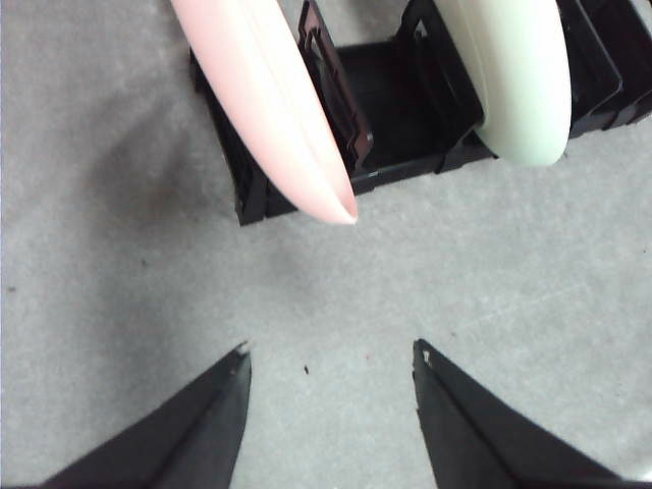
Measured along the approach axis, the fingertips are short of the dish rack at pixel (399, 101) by 11in.
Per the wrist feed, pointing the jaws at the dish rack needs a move up.
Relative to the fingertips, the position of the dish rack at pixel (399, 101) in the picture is higher.
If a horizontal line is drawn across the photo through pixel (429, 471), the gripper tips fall above it.
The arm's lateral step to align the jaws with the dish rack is 2in right.
